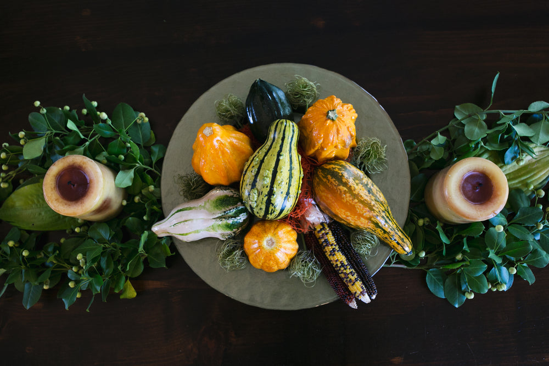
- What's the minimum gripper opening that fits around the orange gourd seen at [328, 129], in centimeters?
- Approximately 7.3 cm.
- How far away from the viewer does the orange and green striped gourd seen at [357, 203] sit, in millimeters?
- It's roughly 492 mm from the lens.
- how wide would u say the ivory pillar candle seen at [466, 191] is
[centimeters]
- Something like 8.1 cm.
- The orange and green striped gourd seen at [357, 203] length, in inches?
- close to 6.0 in
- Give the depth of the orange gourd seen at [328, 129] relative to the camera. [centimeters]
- Maybe 49.8 cm.
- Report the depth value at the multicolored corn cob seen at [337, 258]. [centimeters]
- Looks like 51.1 cm.
